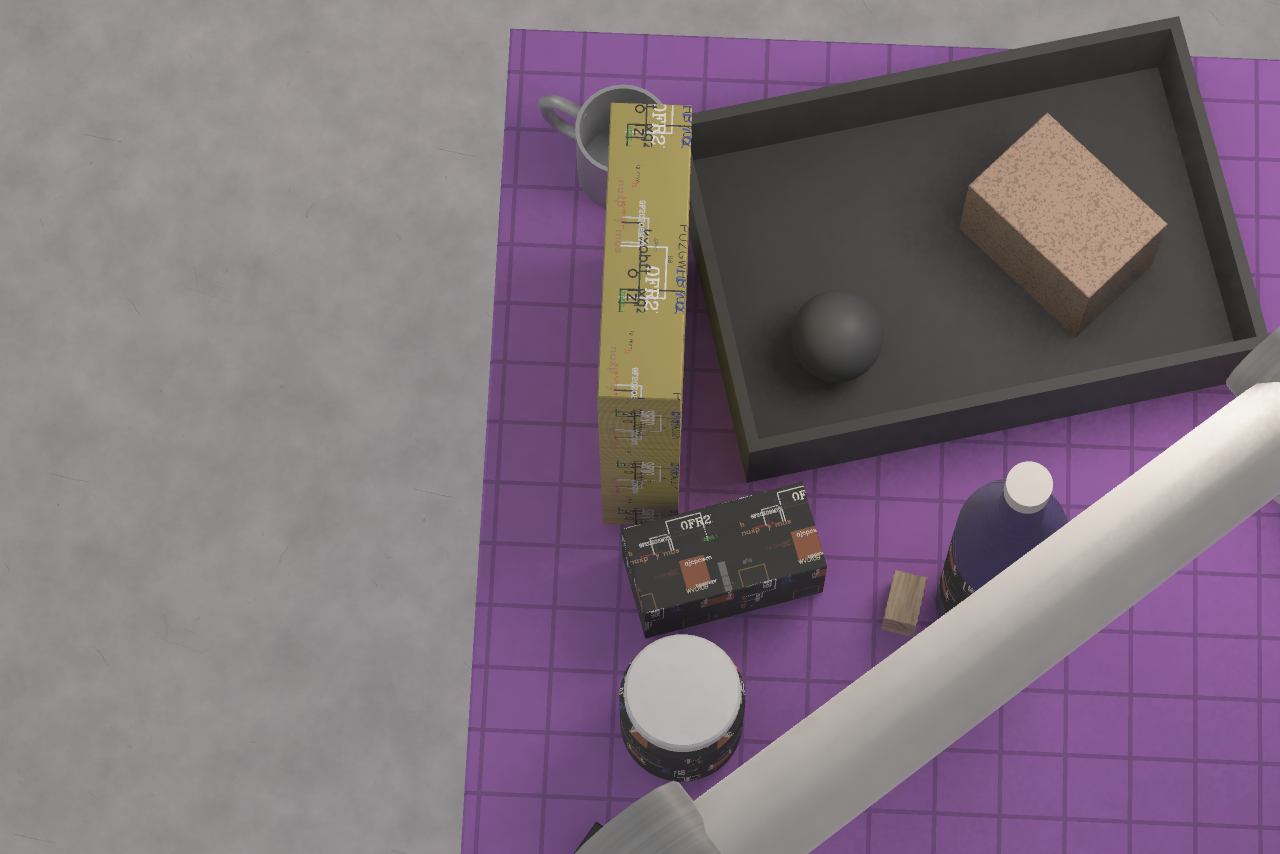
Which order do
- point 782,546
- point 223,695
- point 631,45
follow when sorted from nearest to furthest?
1. point 782,546
2. point 631,45
3. point 223,695

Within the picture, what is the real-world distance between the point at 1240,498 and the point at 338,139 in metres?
1.75

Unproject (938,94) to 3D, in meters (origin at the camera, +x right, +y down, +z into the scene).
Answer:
(0.220, -0.245, 2.734)

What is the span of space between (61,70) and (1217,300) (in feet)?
4.91

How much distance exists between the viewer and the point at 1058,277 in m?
2.65

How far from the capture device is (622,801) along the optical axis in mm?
2613

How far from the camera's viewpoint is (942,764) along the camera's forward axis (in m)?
2.62

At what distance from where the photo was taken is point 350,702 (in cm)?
358.8

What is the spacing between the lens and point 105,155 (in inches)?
148.00

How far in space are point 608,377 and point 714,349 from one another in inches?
13.00

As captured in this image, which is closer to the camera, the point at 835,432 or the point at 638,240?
the point at 638,240

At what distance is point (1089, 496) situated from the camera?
2.68 m

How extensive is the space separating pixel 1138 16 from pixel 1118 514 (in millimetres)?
1737

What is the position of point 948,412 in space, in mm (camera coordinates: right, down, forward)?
(218, -10, 2622)

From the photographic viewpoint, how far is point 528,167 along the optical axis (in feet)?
9.04

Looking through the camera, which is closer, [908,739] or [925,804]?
[908,739]

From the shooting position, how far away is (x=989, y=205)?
2.65 metres
